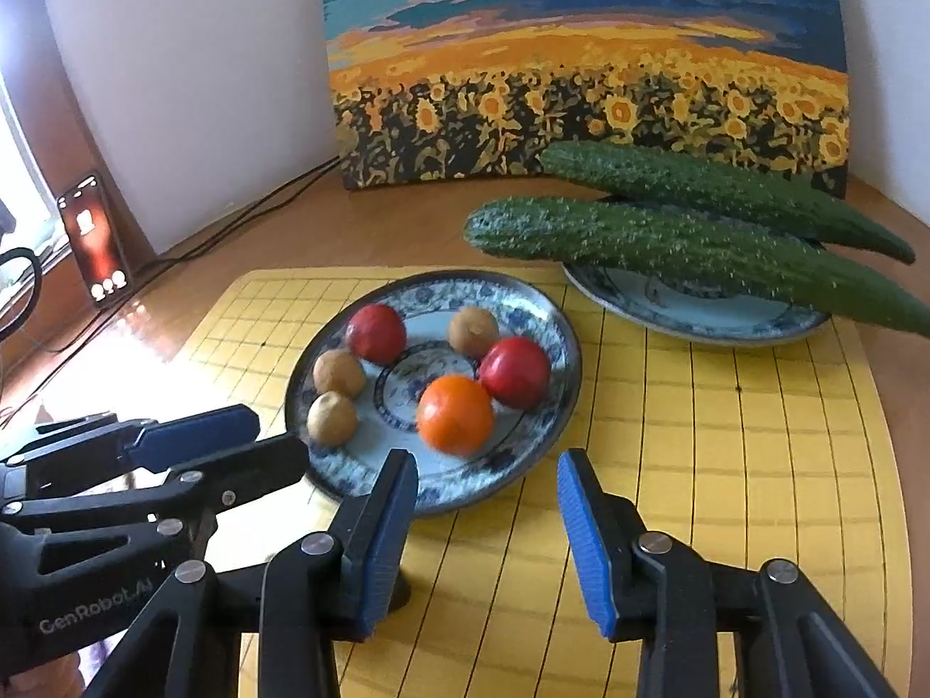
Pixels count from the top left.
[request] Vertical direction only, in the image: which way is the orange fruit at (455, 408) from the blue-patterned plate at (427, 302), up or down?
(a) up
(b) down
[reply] b
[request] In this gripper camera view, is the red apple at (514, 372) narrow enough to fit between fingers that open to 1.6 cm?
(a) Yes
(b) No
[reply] b
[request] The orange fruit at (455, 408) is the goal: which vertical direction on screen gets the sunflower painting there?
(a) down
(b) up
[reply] a
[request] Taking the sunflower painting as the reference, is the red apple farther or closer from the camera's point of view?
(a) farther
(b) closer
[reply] b
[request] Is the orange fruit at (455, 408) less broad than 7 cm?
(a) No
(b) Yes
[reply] b
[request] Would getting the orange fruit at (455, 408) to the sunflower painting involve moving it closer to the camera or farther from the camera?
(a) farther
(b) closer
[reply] a
